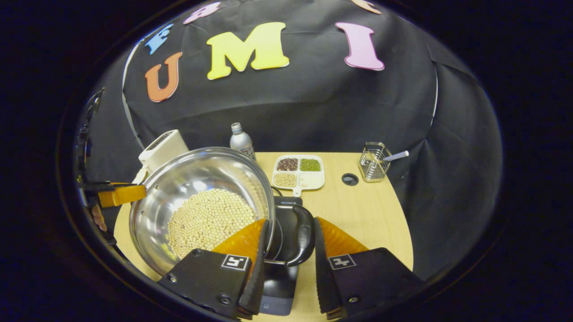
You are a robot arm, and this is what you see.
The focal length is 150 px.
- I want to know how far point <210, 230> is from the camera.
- 18 centimetres
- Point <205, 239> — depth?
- 17 centimetres
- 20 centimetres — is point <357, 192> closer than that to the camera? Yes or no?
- no
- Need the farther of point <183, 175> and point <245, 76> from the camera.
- point <245, 76>
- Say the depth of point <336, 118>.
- 57 centimetres
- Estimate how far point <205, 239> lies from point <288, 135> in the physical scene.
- 57 centimetres
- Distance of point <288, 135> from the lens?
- 64 centimetres
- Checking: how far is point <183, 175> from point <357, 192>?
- 43 centimetres
